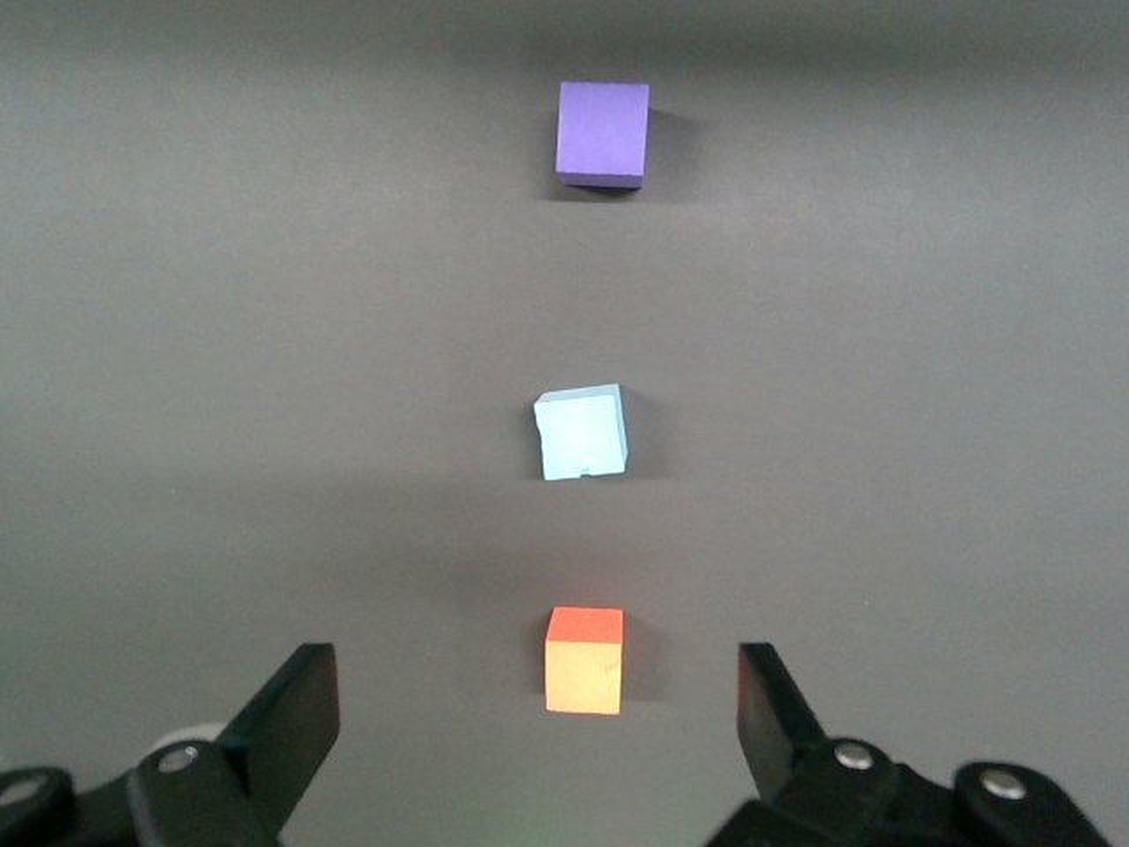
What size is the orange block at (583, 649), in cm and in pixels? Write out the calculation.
Actual span ~ 8.1 cm
Edges: (583, 609), (583, 712)
Apparent span = 712 - 609 = 103 px
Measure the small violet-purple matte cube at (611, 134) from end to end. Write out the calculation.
Actual span ~ 6.0 cm
Edges: (558, 132), (644, 136)
Apparent span = sqrt((644 - 558)**2 + (136 - 132)**2) = 86 px
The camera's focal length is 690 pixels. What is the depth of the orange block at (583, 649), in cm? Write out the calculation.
Depth = focal length * actual span / apparent span = 690 * 8.1 / 103 = 54.3 cm
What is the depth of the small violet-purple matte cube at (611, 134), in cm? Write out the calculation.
Depth = focal length * actual span / apparent span = 690 * 6.0 / 86 = 48.1 cm
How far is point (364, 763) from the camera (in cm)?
64.9
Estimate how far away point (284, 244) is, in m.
0.56
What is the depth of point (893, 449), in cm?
54.7
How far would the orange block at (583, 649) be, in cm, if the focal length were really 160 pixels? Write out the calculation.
Depth = focal length * actual span / apparent span = 160 * 8.1 / 103 = 12.6 cm
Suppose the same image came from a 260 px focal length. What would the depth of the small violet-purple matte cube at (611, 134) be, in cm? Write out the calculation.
Depth = focal length * actual span / apparent span = 260 * 6.0 / 86 = 18.1 cm
